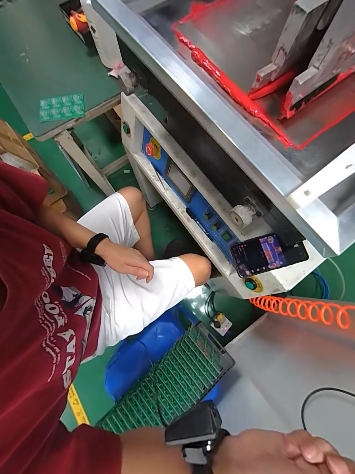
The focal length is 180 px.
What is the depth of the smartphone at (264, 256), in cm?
39.9
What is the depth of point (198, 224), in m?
0.57
